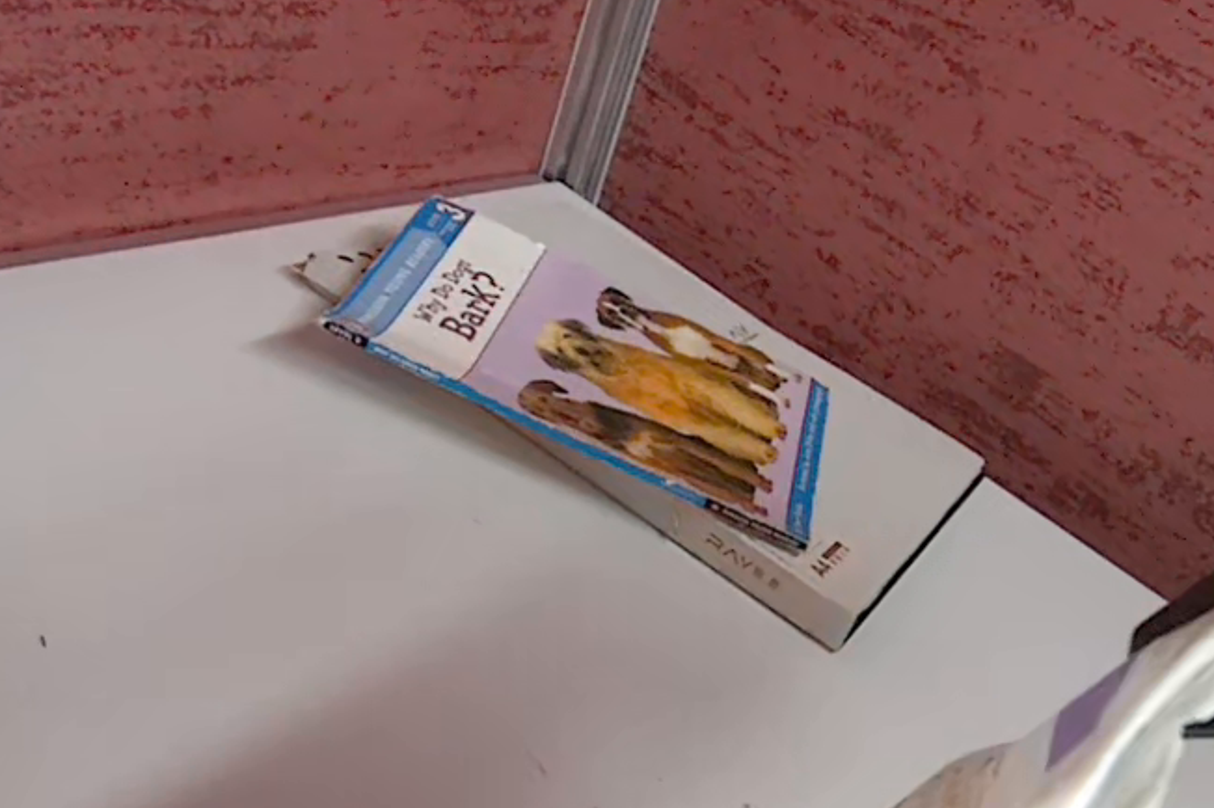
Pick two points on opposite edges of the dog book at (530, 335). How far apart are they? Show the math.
Actual size ≈ 22.8 cm
Opposite edges: (373, 261), (817, 472)
Apparent size = √((817 − 373)² + (472 − 261)²) = 492 px
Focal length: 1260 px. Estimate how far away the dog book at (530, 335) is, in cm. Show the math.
Depth = focal length × actual size / apparent size = 1260 × 22.8 / 492 = 58.4 cm
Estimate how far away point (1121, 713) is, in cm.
14.6
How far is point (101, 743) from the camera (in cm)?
37.1
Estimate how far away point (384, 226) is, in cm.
68.3
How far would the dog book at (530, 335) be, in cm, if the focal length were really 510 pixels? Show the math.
Depth = focal length × actual size / apparent size = 510 × 22.8 / 492 = 23.6 cm
